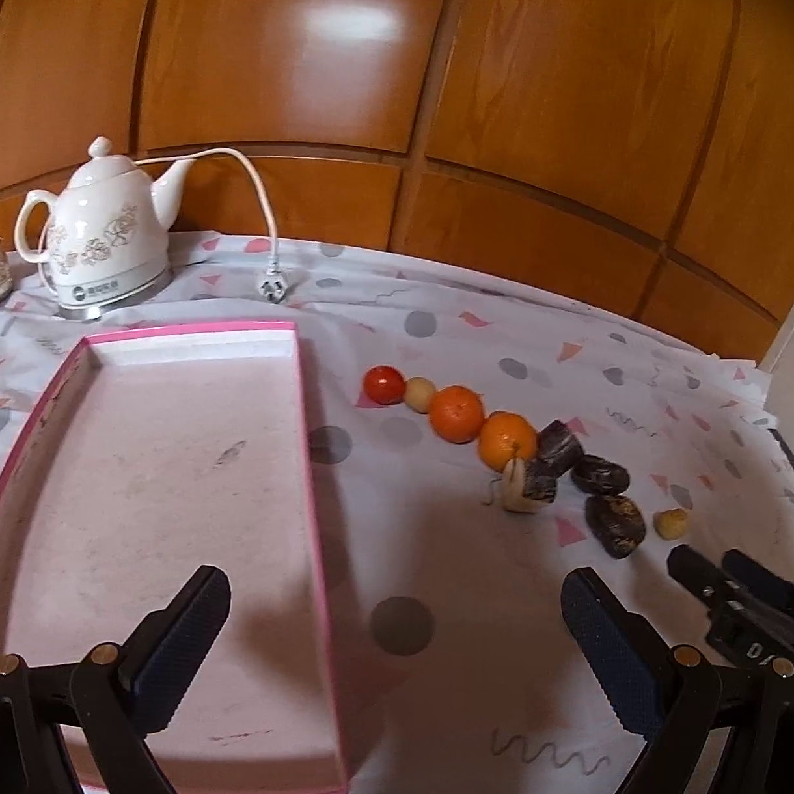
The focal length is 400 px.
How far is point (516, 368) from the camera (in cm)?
37.7
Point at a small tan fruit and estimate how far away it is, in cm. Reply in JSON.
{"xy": [672, 522], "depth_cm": 24.6}
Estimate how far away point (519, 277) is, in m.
0.498
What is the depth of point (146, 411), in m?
0.239
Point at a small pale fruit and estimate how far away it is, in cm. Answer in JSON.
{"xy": [420, 393], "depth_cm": 28.7}
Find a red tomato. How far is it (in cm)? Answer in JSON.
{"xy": [384, 384], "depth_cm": 28.4}
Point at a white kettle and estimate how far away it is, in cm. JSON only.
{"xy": [103, 258], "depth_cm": 28.8}
